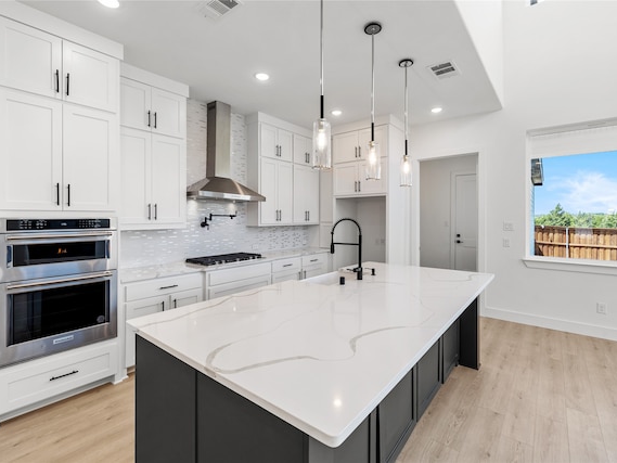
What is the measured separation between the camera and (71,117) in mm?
2289

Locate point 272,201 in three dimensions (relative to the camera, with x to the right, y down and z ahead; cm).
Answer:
(-50, -42, 437)

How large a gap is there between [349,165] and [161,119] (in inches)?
102

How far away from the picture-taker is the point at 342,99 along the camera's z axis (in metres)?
3.66

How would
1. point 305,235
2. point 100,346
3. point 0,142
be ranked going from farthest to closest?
point 305,235, point 100,346, point 0,142

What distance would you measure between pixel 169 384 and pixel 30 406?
1663 millimetres

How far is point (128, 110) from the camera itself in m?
2.87

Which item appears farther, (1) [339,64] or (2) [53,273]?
(1) [339,64]

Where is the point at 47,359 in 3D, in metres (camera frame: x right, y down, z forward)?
(-1.81, 0.89, 2.18)

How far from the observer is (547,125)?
3.69m

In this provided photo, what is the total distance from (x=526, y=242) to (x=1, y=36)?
523 centimetres

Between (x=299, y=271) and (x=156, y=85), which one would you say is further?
(x=299, y=271)

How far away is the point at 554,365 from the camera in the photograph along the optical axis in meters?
2.80

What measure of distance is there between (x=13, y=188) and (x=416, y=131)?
4625 millimetres

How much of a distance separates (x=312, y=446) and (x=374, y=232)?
4560 mm

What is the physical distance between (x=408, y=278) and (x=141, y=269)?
8.38 ft

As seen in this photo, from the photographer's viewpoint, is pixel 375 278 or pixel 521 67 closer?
pixel 375 278

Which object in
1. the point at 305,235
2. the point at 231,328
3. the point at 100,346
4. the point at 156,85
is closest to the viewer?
the point at 231,328

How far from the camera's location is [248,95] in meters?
3.59

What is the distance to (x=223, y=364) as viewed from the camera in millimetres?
1031

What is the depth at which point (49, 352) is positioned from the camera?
2.18m

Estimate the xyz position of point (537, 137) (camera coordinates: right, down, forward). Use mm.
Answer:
(2874, -1184, 3913)

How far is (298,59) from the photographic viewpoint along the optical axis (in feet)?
8.96
